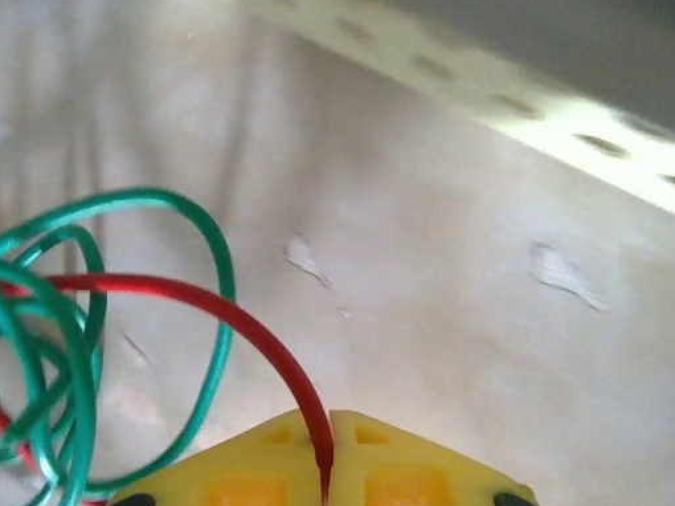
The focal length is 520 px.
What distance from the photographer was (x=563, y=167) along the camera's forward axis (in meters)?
0.107

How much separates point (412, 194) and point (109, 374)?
78 millimetres

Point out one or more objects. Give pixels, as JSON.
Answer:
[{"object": "red cable", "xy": [158, 286]}]

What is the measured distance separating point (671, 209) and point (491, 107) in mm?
42

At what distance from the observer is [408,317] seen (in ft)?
0.359

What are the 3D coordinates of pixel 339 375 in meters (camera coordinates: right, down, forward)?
(0.000, 0.026, 0.111)

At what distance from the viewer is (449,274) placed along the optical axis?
10.9 cm

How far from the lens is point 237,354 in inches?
4.43

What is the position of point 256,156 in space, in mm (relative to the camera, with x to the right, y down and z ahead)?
(-18, -21, 112)

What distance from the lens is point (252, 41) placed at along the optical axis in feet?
0.365

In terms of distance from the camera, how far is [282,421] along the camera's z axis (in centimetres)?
8.5

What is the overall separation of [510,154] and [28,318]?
11.1cm

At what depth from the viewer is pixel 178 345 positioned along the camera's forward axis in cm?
11.3

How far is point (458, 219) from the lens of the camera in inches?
4.27

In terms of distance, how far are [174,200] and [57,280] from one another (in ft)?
0.102
